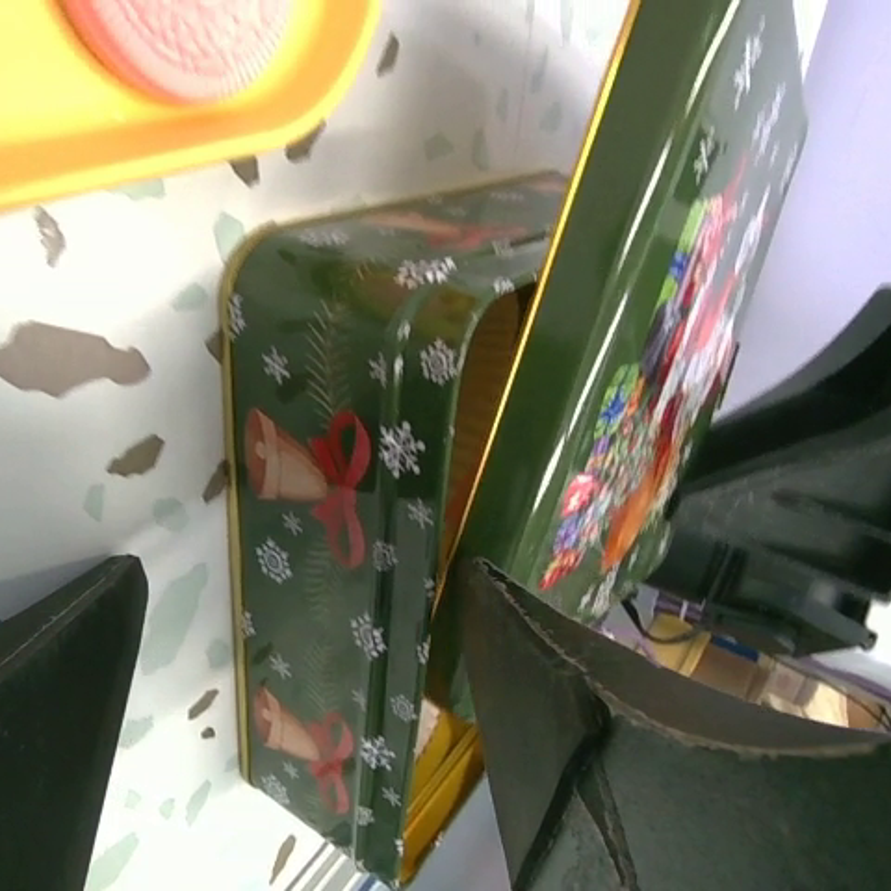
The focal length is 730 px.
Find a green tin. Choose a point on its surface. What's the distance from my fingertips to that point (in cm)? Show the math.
Where the fingertips would meet: at (298, 571), depth ≈ 14.8 cm
Green tin: at (374, 323), depth ≈ 12.2 cm
Forward = object depth - fingertip depth = 12.2 - 14.8 = -2.6 cm
Right of the fingertips ≈ 1.4 cm
Down from the fingertips ≈ -4.6 cm
Total distance = √(forward² + right² + down²) = √((-2.6)² + 1.4² + (-4.6)²) = 5.5 cm
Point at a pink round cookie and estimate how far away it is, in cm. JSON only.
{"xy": [188, 51], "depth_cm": 11.1}
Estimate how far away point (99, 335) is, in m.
0.127
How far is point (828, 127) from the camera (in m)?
0.598
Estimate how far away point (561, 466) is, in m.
0.136
